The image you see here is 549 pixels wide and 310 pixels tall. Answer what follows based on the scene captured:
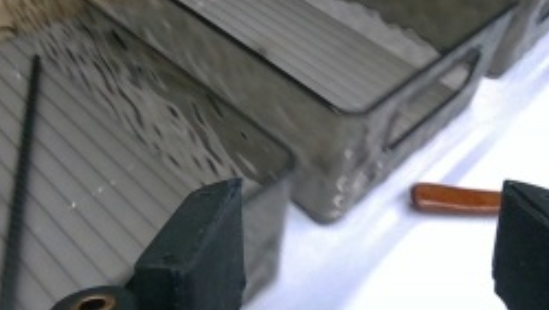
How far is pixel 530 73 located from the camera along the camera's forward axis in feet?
1.11

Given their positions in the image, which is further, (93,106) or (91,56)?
(93,106)

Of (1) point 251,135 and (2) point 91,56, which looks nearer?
(1) point 251,135

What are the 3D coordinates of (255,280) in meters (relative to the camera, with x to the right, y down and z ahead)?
(-0.008, 0.054, 0.204)

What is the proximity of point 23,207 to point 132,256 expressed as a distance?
61mm

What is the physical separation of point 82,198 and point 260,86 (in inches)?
4.20

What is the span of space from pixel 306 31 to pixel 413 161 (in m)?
0.14

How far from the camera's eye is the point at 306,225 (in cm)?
24.2

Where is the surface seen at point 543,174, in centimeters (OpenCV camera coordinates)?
(16.4, 1.2, 27.3)

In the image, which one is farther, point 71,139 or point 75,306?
point 71,139

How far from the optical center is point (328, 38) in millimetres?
353

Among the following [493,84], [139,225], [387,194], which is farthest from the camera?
[493,84]

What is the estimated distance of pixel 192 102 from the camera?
20.5 centimetres

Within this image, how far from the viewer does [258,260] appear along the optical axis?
195 mm

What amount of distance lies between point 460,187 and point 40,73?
0.840 feet

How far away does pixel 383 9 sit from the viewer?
34.1 centimetres

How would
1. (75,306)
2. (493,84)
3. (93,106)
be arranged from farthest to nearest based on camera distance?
(493,84) → (93,106) → (75,306)

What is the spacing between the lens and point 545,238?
0.08 m

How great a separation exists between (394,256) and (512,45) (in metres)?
0.19

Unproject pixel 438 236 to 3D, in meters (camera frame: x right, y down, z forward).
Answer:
(0.086, 0.043, 0.241)

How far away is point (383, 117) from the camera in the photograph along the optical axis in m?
0.20

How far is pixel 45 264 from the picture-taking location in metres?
0.22
